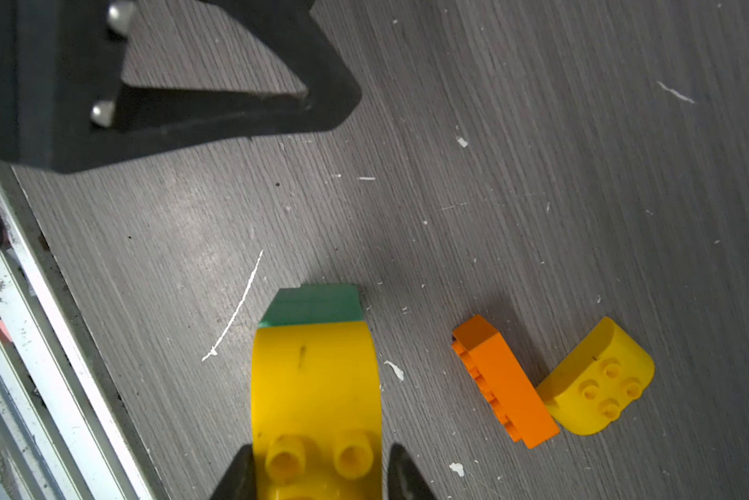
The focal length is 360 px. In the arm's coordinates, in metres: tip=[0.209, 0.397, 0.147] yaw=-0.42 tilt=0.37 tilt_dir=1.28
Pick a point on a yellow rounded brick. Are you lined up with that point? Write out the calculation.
Yellow rounded brick: pixel (313, 387)
Where the gripper would land: (331, 461)
Offset right in the image ≈ -0.005 m
Offset up in the image ≈ 0.020 m
Image right, in the arm's axes = (cos(yaw), sin(yaw)) = (cos(-0.42), sin(-0.42)) = (0.913, -0.408)
Image up, in the arm's axes = (-sin(yaw), cos(yaw)) = (0.408, 0.913)
Move = offset right × image right + offset up × image up = -0.005 × (0.913, -0.408) + 0.020 × (0.408, 0.913) = (0.004, 0.020) m
Goal = tip + move = (0.209, 0.397) + (0.004, 0.020) = (0.213, 0.417) m
Length of the move = √(0.004² + 0.020²) = 0.02040 m
Lined up (within 0.02 m)? 0.02040 ≥ 0.02, so no
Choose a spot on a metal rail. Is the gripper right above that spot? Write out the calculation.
Metal rail: pixel (71, 351)
Where the gripper would land: (331, 461)
Offset right in the image ≈ -0.177 m
Offset up in the image ≈ -0.023 m, ignoring height (the point only appears above the landing spot because of the viewpoint)
Image right, in the arm's axes = (cos(yaw), sin(yaw)) = (cos(-0.42), sin(-0.42)) = (0.913, -0.408)
Image up, in the arm's axes = (-sin(yaw), cos(yaw)) = (0.408, 0.913)
Move = offset right × image right + offset up × image up = -0.177 × (0.913, -0.408) + (-0.023) × (0.408, 0.913) = (-0.171, 0.051) m
Goal = tip + move = (0.209, 0.397) + (-0.171, 0.051) = (0.038, 0.448) m
Length of the move = √((-0.171)² + 0.051²) = 0.178 m
Lined up (within 0.02 m)? 0.178 ≥ 0.02, so no
